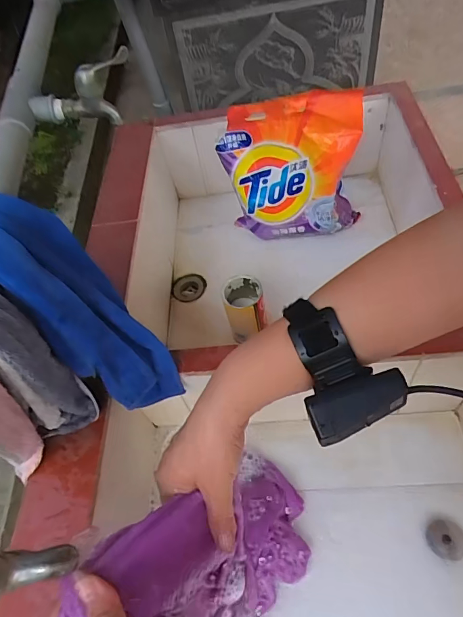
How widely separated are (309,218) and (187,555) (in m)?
0.620

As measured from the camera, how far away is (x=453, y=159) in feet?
3.448

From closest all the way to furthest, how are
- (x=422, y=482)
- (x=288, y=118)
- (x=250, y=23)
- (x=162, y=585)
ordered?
1. (x=162, y=585)
2. (x=422, y=482)
3. (x=288, y=118)
4. (x=250, y=23)

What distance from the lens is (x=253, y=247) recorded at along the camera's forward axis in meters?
0.845

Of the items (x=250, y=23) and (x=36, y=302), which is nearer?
(x=36, y=302)

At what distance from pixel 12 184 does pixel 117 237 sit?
229 millimetres

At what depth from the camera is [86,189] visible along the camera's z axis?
2.014m

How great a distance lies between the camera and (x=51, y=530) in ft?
1.444

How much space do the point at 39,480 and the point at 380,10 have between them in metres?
0.969

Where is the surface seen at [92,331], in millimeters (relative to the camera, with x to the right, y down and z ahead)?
(-141, 23, 418)

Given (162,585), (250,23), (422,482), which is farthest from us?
(250,23)

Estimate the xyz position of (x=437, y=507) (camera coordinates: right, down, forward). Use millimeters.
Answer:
(267, 258, 532)

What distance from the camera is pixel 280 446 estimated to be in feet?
1.985

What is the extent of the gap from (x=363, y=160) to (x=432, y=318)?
2.353ft

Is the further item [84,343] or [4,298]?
[84,343]

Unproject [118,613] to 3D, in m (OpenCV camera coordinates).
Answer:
(-0.063, 0.170, 0.229)

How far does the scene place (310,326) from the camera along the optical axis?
0.291m

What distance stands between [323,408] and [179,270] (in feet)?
1.978

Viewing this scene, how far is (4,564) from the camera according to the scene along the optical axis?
21.9 cm

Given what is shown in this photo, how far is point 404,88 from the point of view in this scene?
2.572ft

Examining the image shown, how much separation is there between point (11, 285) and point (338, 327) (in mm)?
272

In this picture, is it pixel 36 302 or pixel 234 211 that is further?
pixel 234 211

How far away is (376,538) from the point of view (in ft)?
1.722
